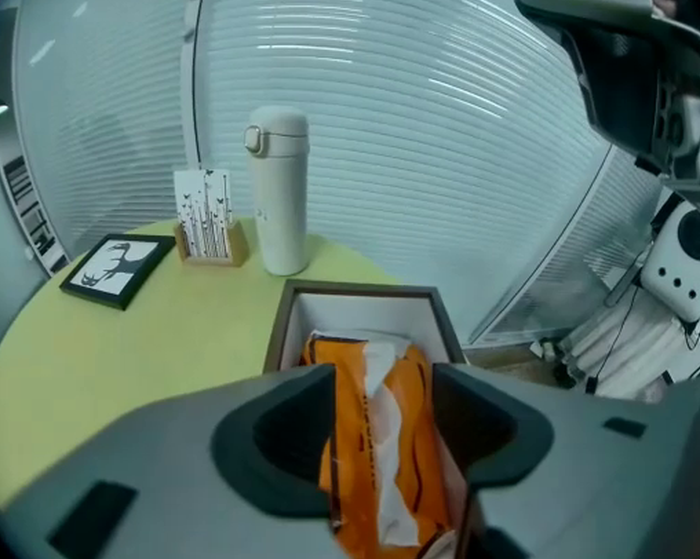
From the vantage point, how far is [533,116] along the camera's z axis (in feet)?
0.921

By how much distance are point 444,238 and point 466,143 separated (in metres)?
0.261

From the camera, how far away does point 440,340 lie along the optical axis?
135 mm

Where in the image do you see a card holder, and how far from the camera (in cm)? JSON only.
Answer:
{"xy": [206, 233], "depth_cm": 27.9}

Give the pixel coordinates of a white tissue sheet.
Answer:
(392,466)

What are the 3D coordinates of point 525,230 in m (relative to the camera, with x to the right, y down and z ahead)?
(0.551, -0.151, 0.502)

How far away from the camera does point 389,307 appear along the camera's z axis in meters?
0.168

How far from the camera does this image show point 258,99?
32.3 centimetres

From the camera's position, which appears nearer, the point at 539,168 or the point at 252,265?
the point at 252,265

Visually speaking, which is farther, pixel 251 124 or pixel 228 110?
pixel 228 110

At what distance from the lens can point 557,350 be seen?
0.897 meters

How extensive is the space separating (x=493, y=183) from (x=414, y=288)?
0.474m

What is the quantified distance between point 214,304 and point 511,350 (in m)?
1.373

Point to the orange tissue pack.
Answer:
(345, 500)

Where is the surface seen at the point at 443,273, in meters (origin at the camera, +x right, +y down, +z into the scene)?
(0.299, -0.018, 0.624)

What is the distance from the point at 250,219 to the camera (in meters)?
0.387

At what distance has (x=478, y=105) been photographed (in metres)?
0.297

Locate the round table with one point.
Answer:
(109, 368)

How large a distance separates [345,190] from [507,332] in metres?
1.064

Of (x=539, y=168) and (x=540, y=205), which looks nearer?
(x=539, y=168)

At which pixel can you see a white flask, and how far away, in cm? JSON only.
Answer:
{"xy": [280, 189], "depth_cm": 20.7}

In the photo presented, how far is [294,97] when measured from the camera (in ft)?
1.057

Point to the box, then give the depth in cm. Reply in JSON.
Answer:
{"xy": [356, 292], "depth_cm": 16.2}
